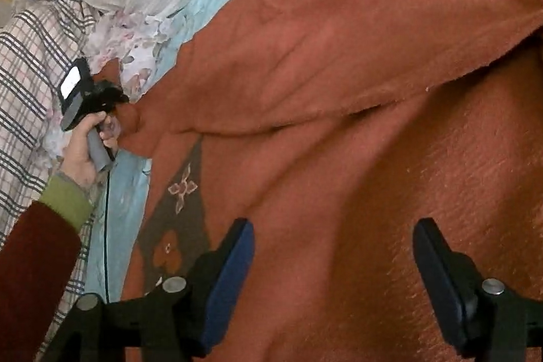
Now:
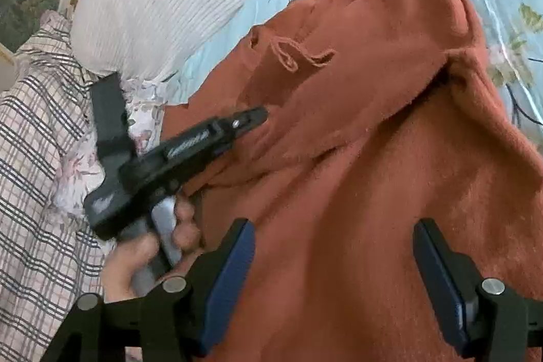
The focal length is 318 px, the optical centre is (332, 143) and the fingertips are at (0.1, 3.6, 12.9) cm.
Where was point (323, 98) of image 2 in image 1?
[361, 47]
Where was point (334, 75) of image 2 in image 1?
[376, 22]
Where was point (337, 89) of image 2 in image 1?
[381, 39]
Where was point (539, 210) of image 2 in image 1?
out of view
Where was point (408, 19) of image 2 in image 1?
out of view
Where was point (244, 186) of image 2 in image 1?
[254, 139]
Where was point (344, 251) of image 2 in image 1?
[386, 233]
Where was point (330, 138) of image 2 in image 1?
[373, 93]
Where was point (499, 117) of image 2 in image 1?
out of view
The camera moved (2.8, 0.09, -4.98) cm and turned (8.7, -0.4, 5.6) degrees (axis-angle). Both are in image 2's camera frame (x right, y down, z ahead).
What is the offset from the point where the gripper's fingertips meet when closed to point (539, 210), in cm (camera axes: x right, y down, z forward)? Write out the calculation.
Match in image 1: out of view, so can't triangulate
Estimated depth ≈ 11.5 cm
Right of the camera ≈ 9.0 cm
Down from the camera ≈ 2.9 cm
Offset = (right, down, depth) − fingertips = (9.0, 2.9, 11.5) − (0.1, 3.6, 12.9) = (8.9, -0.7, -1.4) cm
Between the fingers? no
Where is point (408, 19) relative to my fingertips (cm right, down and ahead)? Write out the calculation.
Match in image 1: out of view, so can't triangulate
Estimated depth ≈ 25.6 cm
Right of the camera ≈ 6.6 cm
Down from the camera ≈ -10.8 cm
Offset = (right, down, depth) − fingertips = (6.6, -10.8, 25.6) − (0.1, 3.6, 12.9) = (6.5, -14.4, 12.7) cm
Between the fingers? no
